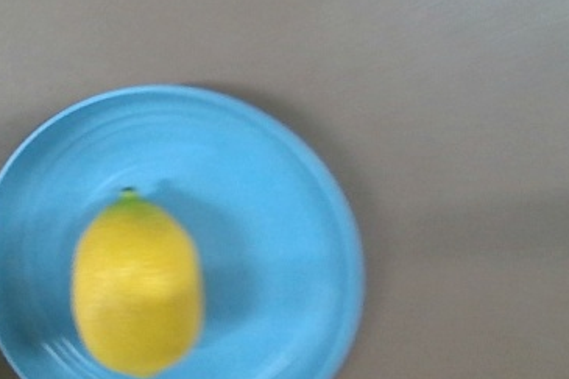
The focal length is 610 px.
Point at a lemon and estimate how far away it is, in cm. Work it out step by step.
Pixel: (136, 284)
Edges: (137, 194), (137, 376)
Apparent size = 376 − 194 = 182 px
True size ≈ 8.8 cm
Depth = focal length × true size ÷ apparent size = 610 × 8.8 ÷ 182 = 29.5 cm
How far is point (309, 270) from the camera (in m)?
0.32
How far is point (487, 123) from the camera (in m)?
0.31
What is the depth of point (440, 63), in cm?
30.5
